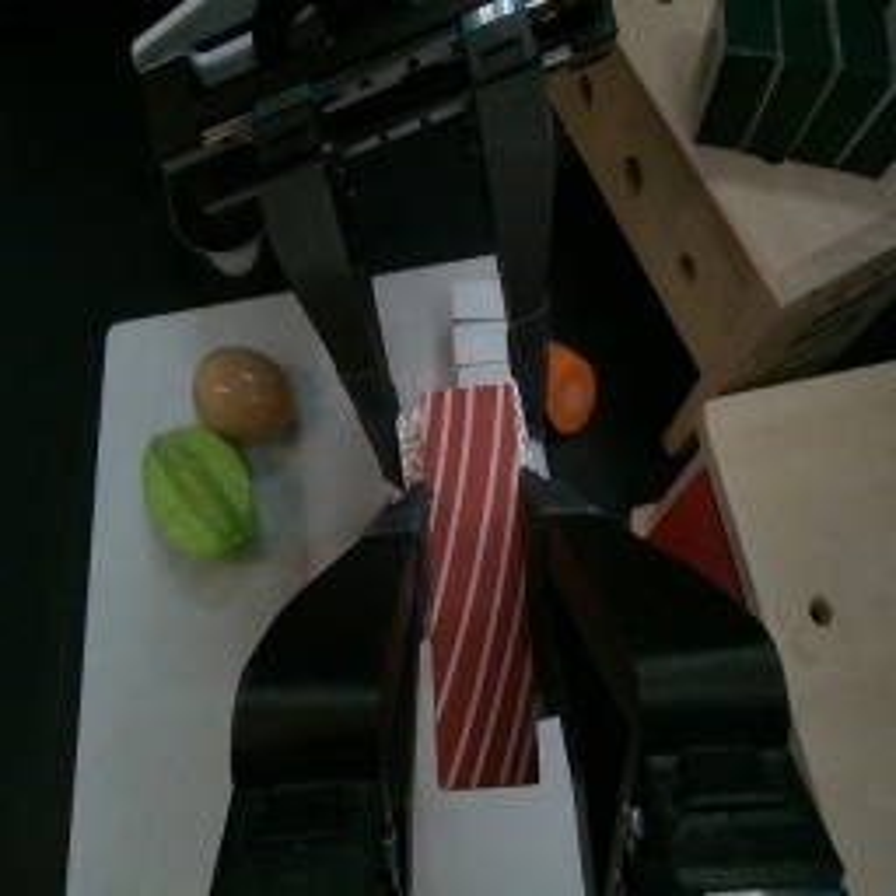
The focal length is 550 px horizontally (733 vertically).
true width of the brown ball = 5.3 cm
